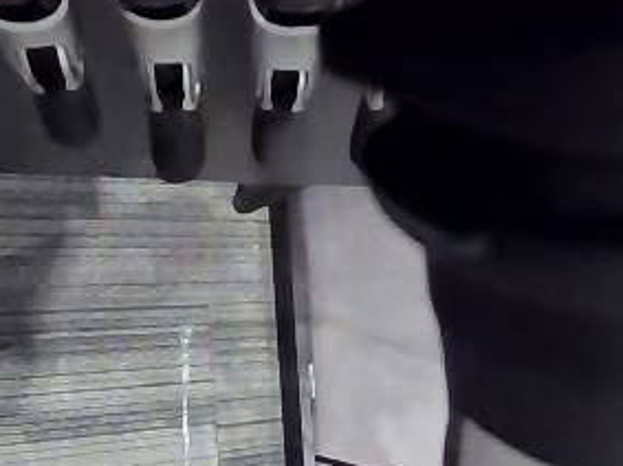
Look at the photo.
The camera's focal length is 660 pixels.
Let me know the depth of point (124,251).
About 0.589 meters.

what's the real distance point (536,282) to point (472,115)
About 0.017 meters.

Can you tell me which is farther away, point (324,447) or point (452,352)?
Point (324,447).

